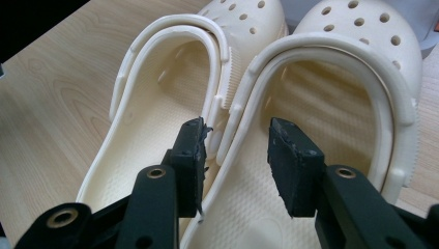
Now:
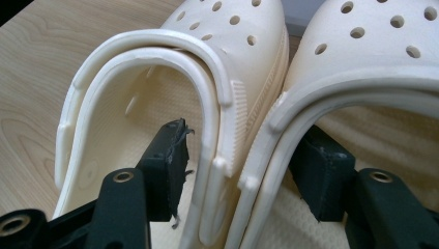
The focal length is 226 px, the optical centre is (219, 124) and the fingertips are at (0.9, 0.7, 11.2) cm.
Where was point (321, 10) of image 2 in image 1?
[308, 13]
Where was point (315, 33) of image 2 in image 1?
[300, 28]
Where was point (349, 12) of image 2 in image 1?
[327, 14]
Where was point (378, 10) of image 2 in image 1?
[347, 14]
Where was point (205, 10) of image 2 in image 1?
[223, 9]
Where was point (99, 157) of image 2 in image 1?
[138, 105]
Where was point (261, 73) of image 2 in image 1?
[255, 51]
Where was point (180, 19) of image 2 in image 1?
[205, 14]
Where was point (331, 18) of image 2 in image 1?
[313, 17]
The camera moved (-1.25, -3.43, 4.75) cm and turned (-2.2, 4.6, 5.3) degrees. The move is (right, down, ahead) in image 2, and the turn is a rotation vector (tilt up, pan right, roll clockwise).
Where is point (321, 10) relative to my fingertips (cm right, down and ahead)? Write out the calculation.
In image 1: (308, 13)
Lens distortion: small
Without the rotation = (308, 13) rotated by (2.2, -4.6, -5.3) degrees = (278, -2)
Shift in x = 278 - 321 = -43 px
Pixels from centre = 278 - 219 = 59 px
Depth = (focal length * move right - pixels from centre * move ahead) / shift = (226 * (-1.25) - 59 * 4.75) / (-43) = (-282.5 - 280.25) / (-43) = -562.75 / (-43) = 13.1 cm
Right of the camera = (x - centre x) * depth / focal length = (321 - 219) * 13.1 / 226 = 5.9 cm
Down from the camera = (y - centre y) * depth / focal length = (10 - 124) * 13.1 / 226 = -6.6 cm
From the fingertips = (right, down, depth) - fingertips = (5.9, -6.6, 13.1) - (0.9, 0.7, 11.2) = (5.0, -7.3, 1.9) cm
Between the fingers? no
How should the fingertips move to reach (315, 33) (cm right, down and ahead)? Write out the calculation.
In image 1: (300, 28)
Lens distortion: small
Without the rotation = (300, 28) rotated by (2.2, -4.6, -5.3) degrees = (272, 14)
Shift in x = 272 - 315 = -43 px
Pixels from centre = 272 - 219 = 53 px
Depth = (focal length * move right - pixels from centre * move ahead) / shift = (226 * (-1.25) - 53 * 4.75) / (-43) = (-282.5 - 251.75) / (-43) = -534.25 / (-43) = 12.4 cm
Right of the camera = (x - centre x) * depth / focal length = (315 - 219) * 12.4 / 226 = 5.3 cm
Down from the camera = (y - centre y) * depth / focal length = (33 - 124) * 12.4 / 226 = -5.0 cm
From the fingertips = (right, down, depth) - fingertips = (5.3, -5.0, 12.4) - (0.9, 0.7, 11.2) = (4.4, -5.7, 1.2) cm
Between the fingers? no
